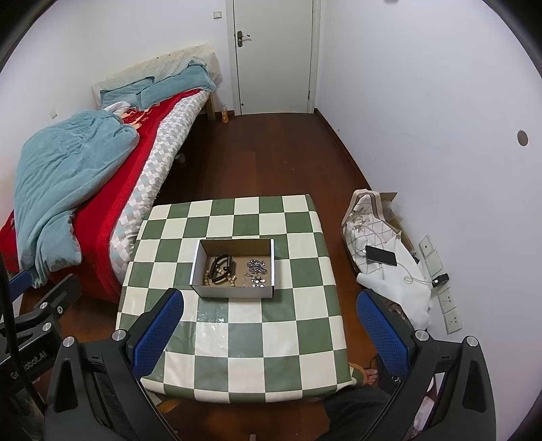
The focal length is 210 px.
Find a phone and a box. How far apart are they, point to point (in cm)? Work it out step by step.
Phone: pixel (377, 254), depth ≈ 79.1 cm
Box: pixel (243, 250), depth ≈ 51.5 cm
Offset in the image plane ≈ 51.8 cm
Depth offset = 79.1 - 51.5 = 27.6 cm
Straight-line distance = √(offset in the image plane² + depth offset²) = √(51.8² + 27.6²) = 58.7 cm
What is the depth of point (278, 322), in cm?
43.0
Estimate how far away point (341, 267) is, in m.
1.00
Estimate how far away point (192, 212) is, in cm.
63.2
